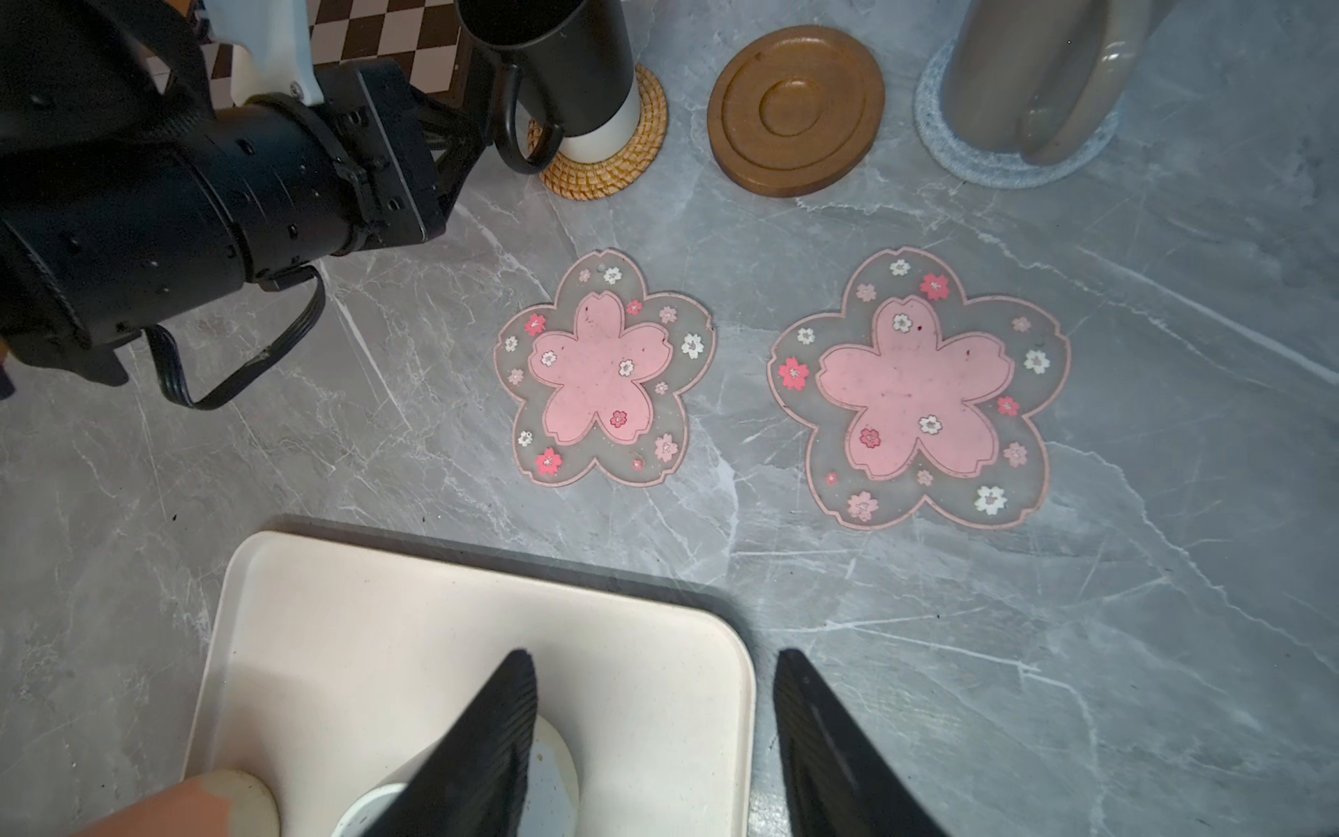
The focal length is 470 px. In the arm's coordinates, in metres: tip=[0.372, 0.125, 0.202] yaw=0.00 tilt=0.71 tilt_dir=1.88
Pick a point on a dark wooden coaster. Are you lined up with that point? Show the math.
Dark wooden coaster: at (797, 97)
Going straight down, the gripper lands at: (731, 564)
Offset right in the picture ~ 0.054 m
Offset up in the picture ~ 0.275 m
Picture right, in the arm's axes = (cos(yaw), sin(yaw)) = (cos(0.00), sin(0.00)) = (1.000, 0.000)
Picture up, in the arm's axes = (-sin(yaw), cos(yaw)) = (0.000, 1.000)
Move = offset right * picture right + offset up * picture up = 0.054 * (1.000, 0.000) + 0.275 * (0.000, 1.000) = (0.054, 0.275) m
Goal = tip + move = (0.372, 0.125) + (0.054, 0.275) = (0.426, 0.400) m
Length of the move = sqrt(0.054**2 + 0.275**2) = 0.280 m
Lined up (within 0.02 m)? 0.280 >= 0.02, so no
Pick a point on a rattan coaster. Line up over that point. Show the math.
Rattan coaster: at (583, 181)
Going straight down, the gripper lands at: (731, 564)
Offset right in the picture ~ -0.095 m
Offset up in the picture ~ 0.245 m
Picture right, in the arm's axes = (cos(yaw), sin(yaw)) = (cos(0.00), sin(0.00)) = (1.000, 0.000)
Picture up, in the arm's axes = (-sin(yaw), cos(yaw)) = (0.000, 1.000)
Move = offset right * picture right + offset up * picture up = -0.095 * (1.000, 0.000) + 0.245 * (0.000, 1.000) = (-0.095, 0.245) m
Goal = tip + move = (0.372, 0.125) + (-0.095, 0.245) = (0.277, 0.370) m
Length of the move = sqrt((-0.095)**2 + 0.245**2) = 0.263 m
Lined up before the move (within 0.02 m)? 0.263 >= 0.02, so no
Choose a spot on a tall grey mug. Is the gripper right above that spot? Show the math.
Tall grey mug: at (1043, 59)
Going straight down, the gripper lands at: (731, 564)
Offset right in the picture ~ 0.155 m
Offset up in the picture ~ 0.216 m
Picture right, in the arm's axes = (cos(yaw), sin(yaw)) = (cos(0.00), sin(0.00)) = (1.000, 0.000)
Picture up, in the arm's axes = (-sin(yaw), cos(yaw)) = (0.000, 1.000)
Move = offset right * picture right + offset up * picture up = 0.155 * (1.000, 0.000) + 0.216 * (0.000, 1.000) = (0.155, 0.216) m
Goal = tip + move = (0.372, 0.125) + (0.155, 0.216) = (0.527, 0.341) m
Length of the move = sqrt(0.155**2 + 0.216**2) = 0.266 m
Lined up (within 0.02 m)? 0.266 >= 0.02, so no
